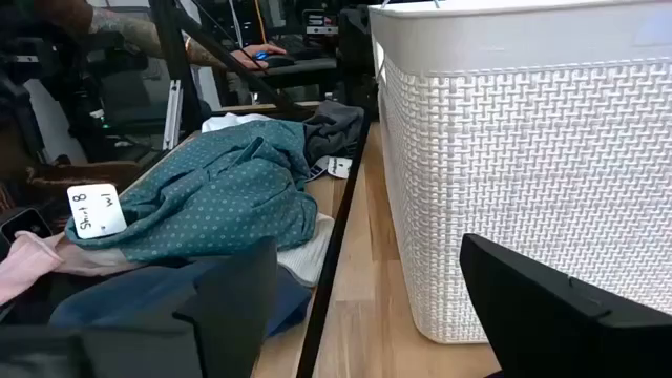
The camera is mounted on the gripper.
Pulling the teal-green cloth at pixel x=221, y=197 toward the side edge of the photo it's closest to: right or left?
=> left
The teal-green cloth at pixel x=221, y=197 should sit in the middle of the final image. Trimming is not allowed, only adding canvas: which side, left or right?
=> left
Which side of centre would the white basket at pixel x=526, y=87 appear on in a copy of this photo wrongly mirrored left-to-right twice, left or right?
=> right
To put the white basket at pixel x=526, y=87 at the image centre by turning the camera, should the camera turn right or left?
=> right
